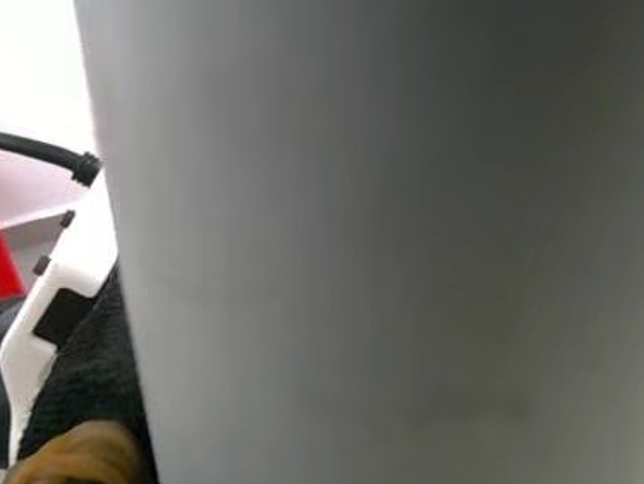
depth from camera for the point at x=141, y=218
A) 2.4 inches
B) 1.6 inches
A
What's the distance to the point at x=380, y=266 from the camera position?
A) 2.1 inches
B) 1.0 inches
A
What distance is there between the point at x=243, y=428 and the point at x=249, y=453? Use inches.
0.1 inches
